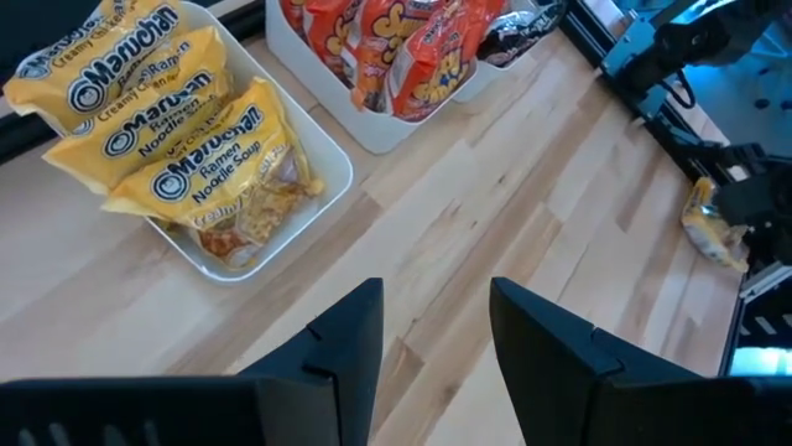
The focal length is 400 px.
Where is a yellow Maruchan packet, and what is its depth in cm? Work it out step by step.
Location: (227, 190)
Opposite edges: (187, 145), (263, 244)
Size in the image = √((263 − 187)² + (244 − 145)²) = 125 px
Actual size ≈ 9.0 cm
Depth = focal length × actual size / size in the image = 400 × 9.0 / 125 = 28.8 cm
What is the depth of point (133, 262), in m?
0.31
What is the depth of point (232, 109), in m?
0.30
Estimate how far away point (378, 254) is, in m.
0.40
